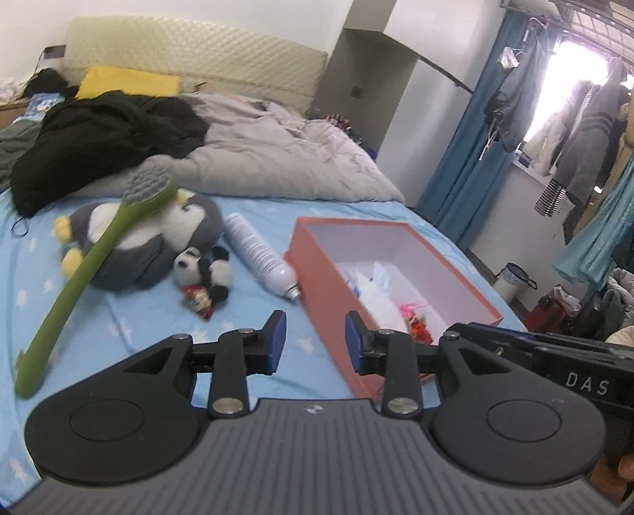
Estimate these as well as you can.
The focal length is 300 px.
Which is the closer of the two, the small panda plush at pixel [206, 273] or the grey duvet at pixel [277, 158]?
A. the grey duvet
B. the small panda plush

B

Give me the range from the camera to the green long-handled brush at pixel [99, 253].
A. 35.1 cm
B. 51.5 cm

A

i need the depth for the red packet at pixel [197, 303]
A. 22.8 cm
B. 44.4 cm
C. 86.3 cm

B

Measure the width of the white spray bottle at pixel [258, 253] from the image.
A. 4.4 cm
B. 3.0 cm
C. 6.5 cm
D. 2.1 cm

C

